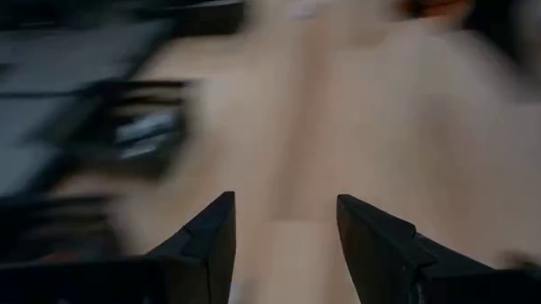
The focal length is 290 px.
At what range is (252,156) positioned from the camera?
29.9cm

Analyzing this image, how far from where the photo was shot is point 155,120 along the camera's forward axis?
351 mm

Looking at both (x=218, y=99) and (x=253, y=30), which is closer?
(x=218, y=99)

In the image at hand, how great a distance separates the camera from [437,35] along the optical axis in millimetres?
383

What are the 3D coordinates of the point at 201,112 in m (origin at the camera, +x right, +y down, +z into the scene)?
(-0.085, -0.049, 0.365)

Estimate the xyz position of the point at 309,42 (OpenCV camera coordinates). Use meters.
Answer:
(0.056, -0.160, 0.429)

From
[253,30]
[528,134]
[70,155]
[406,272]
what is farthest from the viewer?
[253,30]

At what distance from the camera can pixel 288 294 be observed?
0.204m

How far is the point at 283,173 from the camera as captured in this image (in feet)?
0.908

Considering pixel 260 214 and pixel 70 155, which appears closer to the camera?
pixel 260 214

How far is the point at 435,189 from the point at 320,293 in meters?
0.127

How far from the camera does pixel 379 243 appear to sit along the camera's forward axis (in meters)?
0.074

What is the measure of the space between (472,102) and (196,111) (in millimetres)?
306

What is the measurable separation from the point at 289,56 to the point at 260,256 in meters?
0.285

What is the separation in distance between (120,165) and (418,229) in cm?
26.6

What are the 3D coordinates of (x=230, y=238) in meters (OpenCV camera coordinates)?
(-0.012, 0.026, 0.088)

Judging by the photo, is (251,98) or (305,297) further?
(251,98)

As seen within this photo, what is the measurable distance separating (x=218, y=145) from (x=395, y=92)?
204 mm

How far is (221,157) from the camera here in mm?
306

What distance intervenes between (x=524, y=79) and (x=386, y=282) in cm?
18.9

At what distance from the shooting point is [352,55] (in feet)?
1.271

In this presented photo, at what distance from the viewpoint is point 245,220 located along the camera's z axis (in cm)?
25.1

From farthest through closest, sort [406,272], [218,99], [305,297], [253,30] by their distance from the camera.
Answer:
1. [253,30]
2. [218,99]
3. [305,297]
4. [406,272]
